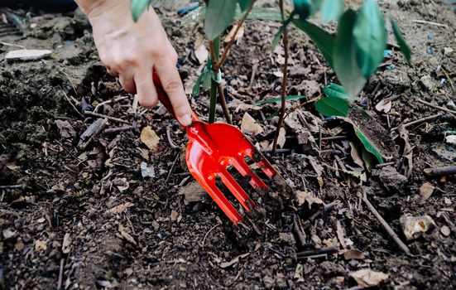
Physically, the stick at pixel [385, 224] is about 9 centimetres in length.
The actual length of the rock at pixel [27, 55] is close to 6 centimetres.
Width-wise, the red garden tool comes in at 7 centimetres.
The distance of the rock at pixel [27, 55] from the plant stem at pixel [216, 84] is about 30 centimetres.
The estimated depth of the red garden tool from the camera is 71 centimetres.
When the plant stem at pixel [216, 84] and the rock at pixel [27, 55] are compared by camera distance, the farther is the rock.
The z-distance from the camera to the stick at pixel [385, 224] is 68 centimetres.
